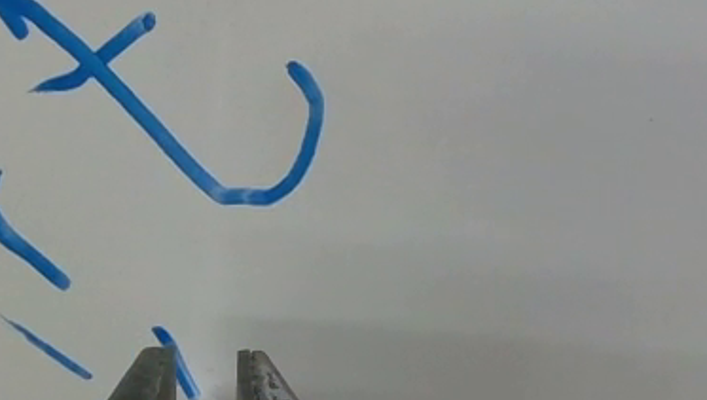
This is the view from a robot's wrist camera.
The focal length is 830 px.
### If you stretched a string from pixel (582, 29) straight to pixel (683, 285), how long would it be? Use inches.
2.5 in

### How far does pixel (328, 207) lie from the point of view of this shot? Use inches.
6.6 in

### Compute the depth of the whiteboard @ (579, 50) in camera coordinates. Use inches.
6.3 in

